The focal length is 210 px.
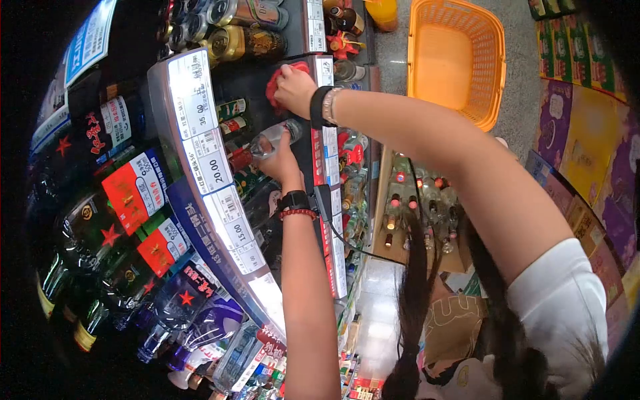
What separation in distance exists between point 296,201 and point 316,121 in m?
0.136

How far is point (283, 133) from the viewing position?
0.369m

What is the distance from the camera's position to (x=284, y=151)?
1.185 feet

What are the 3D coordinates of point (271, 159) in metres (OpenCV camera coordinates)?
(-0.126, -0.087, 0.361)

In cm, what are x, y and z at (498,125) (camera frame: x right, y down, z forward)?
(71.6, -36.1, 65.7)

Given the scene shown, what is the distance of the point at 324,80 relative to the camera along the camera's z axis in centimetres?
37.5

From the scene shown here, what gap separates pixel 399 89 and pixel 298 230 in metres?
0.738

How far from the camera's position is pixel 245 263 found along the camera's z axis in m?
0.242

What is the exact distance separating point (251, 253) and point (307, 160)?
280 mm

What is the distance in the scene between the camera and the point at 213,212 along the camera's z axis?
191 millimetres

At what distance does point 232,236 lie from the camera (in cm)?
21.5

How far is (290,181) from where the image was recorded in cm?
34.8

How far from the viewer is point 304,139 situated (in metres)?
0.454

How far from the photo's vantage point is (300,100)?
28.1 cm

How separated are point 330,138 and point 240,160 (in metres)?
0.223

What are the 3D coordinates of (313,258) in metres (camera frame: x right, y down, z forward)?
(-0.037, 0.077, 0.298)
